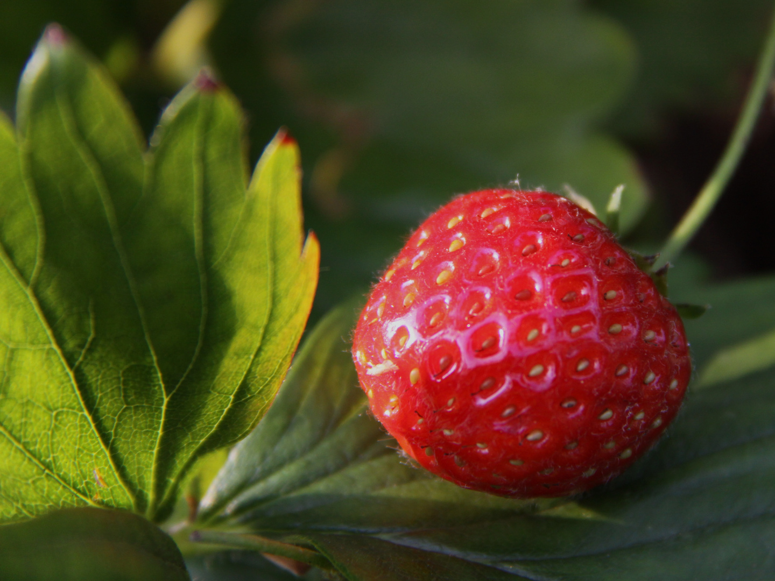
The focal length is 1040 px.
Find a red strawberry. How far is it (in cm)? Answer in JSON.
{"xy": [521, 347], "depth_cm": 6.9}
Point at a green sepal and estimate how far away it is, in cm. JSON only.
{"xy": [614, 209], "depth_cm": 7.7}
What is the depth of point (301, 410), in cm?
8.1
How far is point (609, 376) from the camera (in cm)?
7.0
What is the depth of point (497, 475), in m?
0.072
